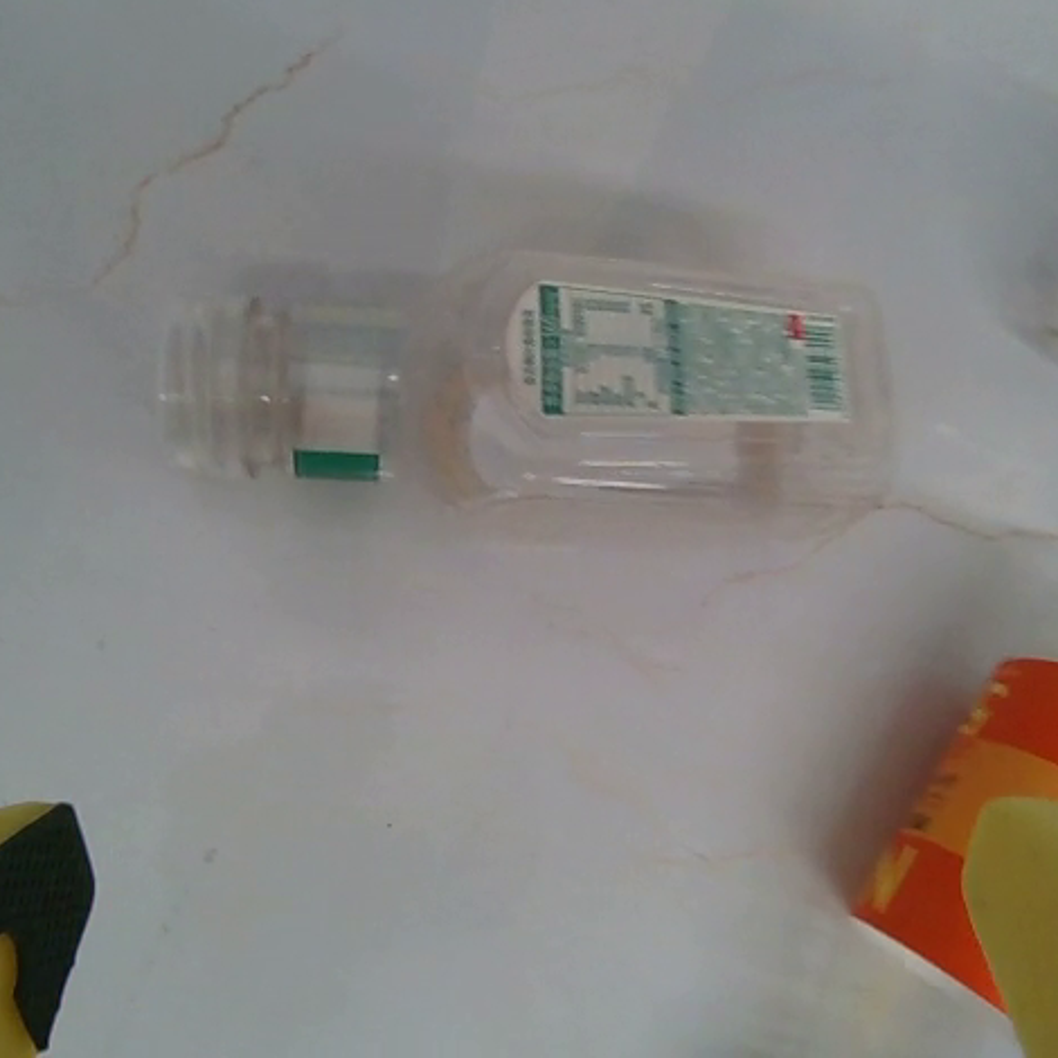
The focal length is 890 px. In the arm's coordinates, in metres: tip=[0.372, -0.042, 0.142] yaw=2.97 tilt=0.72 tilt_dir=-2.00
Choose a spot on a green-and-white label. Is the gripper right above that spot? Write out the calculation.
Green-and-white label: pixel (590, 350)
Where the gripper would land: (411, 788)
Offset right in the image ≈ 0.030 m
Offset up in the image ≈ 0.089 m
Image right, in the arm's axes = (cos(yaw), sin(yaw)) = (cos(2.97), sin(2.97)) = (-0.985, 0.171)
Image up, in the arm's axes = (-sin(yaw), cos(yaw)) = (-0.171, -0.985)
Move = offset right × image right + offset up × image up = 0.030 × (-0.985, 0.171) + 0.089 × (-0.171, -0.985) = (-0.045, -0.083) m
Target = tip + move = (0.372, -0.042) + (-0.045, -0.083) = (0.327, -0.125) m
Distance to move = √((-0.045)² + (-0.083)²) = 0.094 m
Lined up (within 0.02 m)? 0.094 ≥ 0.02, so no
